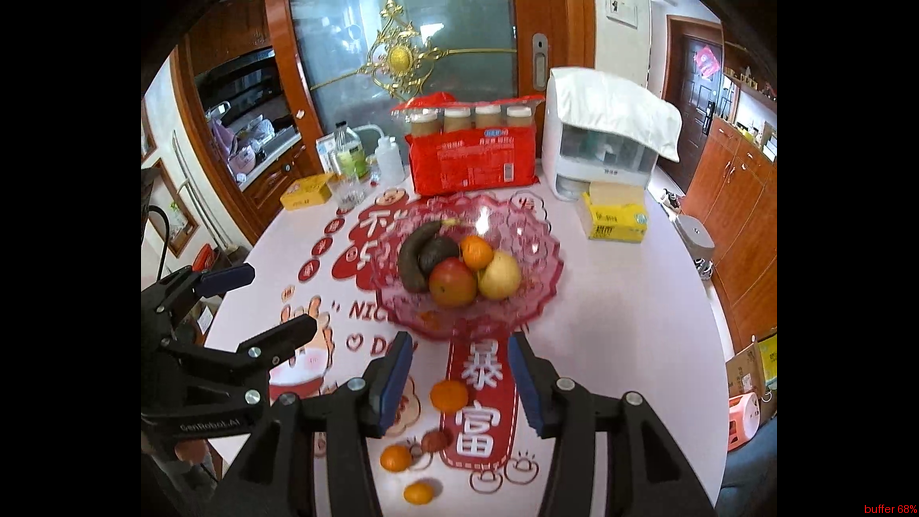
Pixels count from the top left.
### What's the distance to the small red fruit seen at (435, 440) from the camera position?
Around 22.6 centimetres

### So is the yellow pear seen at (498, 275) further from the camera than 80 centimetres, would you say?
Nope

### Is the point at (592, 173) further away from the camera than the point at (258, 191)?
Nope

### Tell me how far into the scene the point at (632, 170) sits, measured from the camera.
Around 38.1 centimetres

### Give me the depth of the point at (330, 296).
Around 39.1 centimetres

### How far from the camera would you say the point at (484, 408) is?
Around 26.8 centimetres

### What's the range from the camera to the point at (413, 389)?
Around 28.9 centimetres

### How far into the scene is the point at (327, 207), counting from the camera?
Around 57.1 centimetres

